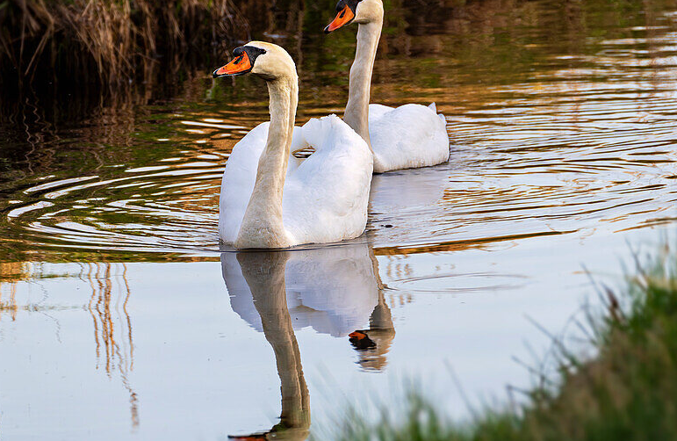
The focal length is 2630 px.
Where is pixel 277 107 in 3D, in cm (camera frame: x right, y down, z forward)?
(-35, -65, 1502)

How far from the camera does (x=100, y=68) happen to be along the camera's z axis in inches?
1009

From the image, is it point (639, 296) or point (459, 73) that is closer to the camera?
point (639, 296)

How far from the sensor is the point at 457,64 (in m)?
25.9

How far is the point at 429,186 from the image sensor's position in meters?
18.1

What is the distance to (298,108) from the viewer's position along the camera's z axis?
2268cm

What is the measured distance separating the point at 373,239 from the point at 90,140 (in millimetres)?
6535

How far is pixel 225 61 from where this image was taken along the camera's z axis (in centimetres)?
2836

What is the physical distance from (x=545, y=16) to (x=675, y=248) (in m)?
20.0

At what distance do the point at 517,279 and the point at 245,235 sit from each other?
222 cm

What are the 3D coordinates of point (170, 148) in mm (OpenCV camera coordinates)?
(-1308, -558, 20480)

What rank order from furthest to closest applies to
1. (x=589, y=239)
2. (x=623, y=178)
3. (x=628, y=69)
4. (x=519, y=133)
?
(x=628, y=69)
(x=519, y=133)
(x=623, y=178)
(x=589, y=239)

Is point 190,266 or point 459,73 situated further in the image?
point 459,73

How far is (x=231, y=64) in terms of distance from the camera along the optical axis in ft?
46.9

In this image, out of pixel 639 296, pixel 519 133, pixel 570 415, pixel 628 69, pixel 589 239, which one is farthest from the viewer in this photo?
pixel 628 69

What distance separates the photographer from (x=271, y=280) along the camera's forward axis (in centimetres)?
1394

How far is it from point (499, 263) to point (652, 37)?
1373 centimetres

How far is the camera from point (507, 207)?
1625 cm

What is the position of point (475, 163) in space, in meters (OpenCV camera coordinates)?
(0.99, -0.41, 19.07)

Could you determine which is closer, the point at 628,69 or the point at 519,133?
the point at 519,133

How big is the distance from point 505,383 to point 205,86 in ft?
51.9

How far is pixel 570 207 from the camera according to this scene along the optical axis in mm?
15934

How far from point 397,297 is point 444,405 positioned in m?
3.31
